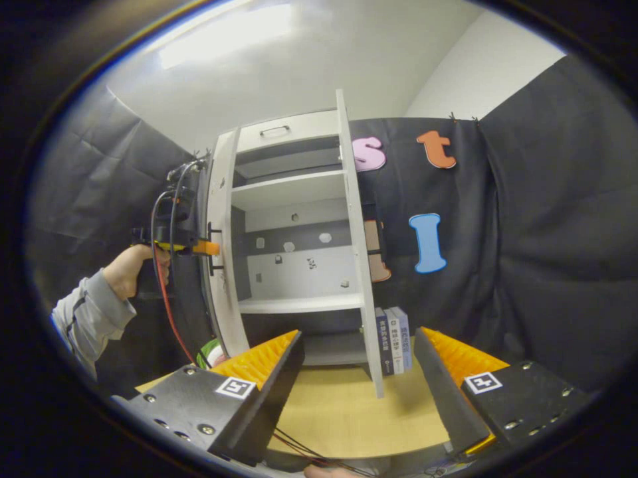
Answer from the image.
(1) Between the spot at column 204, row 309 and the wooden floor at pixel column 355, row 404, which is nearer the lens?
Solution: the wooden floor at pixel column 355, row 404
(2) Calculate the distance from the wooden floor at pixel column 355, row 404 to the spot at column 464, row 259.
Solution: 855 mm
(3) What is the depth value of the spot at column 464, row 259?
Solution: 842 mm
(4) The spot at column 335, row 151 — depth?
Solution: 769 mm
